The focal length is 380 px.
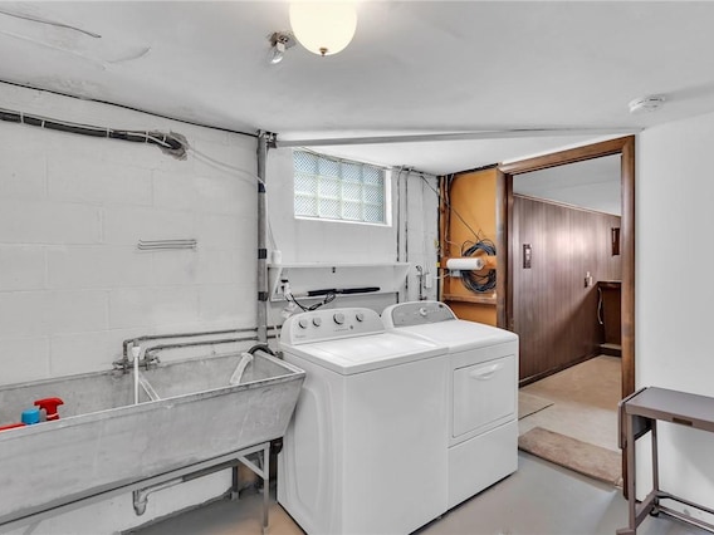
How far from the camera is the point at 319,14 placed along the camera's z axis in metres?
1.03

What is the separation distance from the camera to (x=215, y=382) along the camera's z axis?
7.39 ft

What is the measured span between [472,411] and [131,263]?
6.82 ft

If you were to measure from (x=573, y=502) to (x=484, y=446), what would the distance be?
59cm

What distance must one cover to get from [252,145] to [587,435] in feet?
11.0

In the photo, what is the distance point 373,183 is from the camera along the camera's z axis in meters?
3.19

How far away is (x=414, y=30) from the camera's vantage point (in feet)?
4.18

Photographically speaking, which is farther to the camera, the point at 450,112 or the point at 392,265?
the point at 392,265

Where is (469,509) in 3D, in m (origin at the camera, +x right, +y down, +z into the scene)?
(0.66, 1.41, 2.21)

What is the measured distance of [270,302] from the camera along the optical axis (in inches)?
99.0

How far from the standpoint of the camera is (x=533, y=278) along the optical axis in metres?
4.03

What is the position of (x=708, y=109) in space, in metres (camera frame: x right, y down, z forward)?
(1.85, -0.83, 1.93)

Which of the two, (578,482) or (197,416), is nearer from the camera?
(197,416)

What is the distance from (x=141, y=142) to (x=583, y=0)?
2057mm

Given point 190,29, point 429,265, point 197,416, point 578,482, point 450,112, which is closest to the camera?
point 190,29

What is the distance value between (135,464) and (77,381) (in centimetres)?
58

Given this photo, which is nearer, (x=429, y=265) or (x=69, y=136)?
(x=69, y=136)

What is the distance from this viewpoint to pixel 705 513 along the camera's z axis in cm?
198

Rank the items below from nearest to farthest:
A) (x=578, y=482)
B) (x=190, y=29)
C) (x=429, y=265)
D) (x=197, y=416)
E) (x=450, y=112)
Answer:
(x=190, y=29)
(x=197, y=416)
(x=450, y=112)
(x=578, y=482)
(x=429, y=265)

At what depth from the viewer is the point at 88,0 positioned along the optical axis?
1156 millimetres

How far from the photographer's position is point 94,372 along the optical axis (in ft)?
6.36

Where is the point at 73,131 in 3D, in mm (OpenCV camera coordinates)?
(-1352, -653, 1893)

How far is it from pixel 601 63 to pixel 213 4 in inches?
56.2
